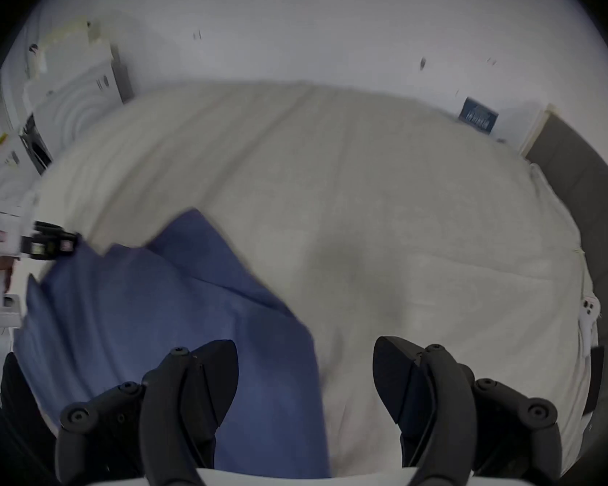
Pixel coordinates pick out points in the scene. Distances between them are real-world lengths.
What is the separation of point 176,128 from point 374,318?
527 millimetres

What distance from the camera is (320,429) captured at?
12.0 centimetres

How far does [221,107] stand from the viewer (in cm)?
43.6

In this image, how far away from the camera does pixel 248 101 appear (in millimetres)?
460

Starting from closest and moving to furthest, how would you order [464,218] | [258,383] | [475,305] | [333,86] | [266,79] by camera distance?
1. [258,383]
2. [475,305]
3. [464,218]
4. [333,86]
5. [266,79]

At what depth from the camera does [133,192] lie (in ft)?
0.84

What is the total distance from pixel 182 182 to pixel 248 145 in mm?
125

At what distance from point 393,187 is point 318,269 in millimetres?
172

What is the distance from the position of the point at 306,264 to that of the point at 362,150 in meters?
0.24

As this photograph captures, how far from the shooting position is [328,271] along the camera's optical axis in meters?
0.20

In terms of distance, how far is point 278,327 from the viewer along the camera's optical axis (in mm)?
163

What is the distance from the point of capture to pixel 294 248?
21.4 cm

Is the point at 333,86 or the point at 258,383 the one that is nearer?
the point at 258,383

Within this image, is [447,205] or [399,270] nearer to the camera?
[399,270]

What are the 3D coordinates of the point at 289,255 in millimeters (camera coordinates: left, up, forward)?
(15, -12, 209)

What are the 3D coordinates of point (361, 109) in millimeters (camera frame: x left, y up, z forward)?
(-148, 349, 454)

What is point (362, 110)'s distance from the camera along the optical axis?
17.55 inches

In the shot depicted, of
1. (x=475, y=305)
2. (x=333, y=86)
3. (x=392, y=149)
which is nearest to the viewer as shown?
(x=475, y=305)

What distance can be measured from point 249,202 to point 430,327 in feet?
0.81

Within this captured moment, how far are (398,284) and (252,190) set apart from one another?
0.21 metres

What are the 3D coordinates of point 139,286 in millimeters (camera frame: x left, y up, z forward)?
(177, -45, 173)

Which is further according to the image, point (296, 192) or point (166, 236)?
point (296, 192)

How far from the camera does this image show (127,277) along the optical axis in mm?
177
